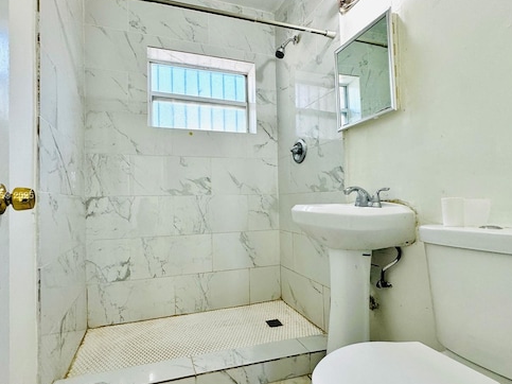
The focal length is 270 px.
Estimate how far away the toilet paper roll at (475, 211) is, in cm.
81.2
